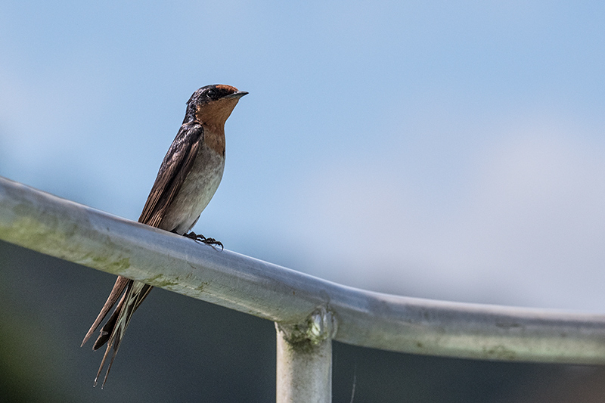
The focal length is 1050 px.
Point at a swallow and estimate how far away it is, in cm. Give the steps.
Pixel: (175, 199)
Endpoints: (95, 385), (227, 86)
Apparent size = sqrt((227 - 95)**2 + (385 - 86)**2) = 327 px
Actual size ~ 14.5 cm
Distance from the camera = focal length * actual size / apparent size = 1050 * 14.5 / 327 = 46.6 cm
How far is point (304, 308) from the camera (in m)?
0.29
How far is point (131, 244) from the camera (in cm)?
26.7
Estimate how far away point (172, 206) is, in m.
0.46
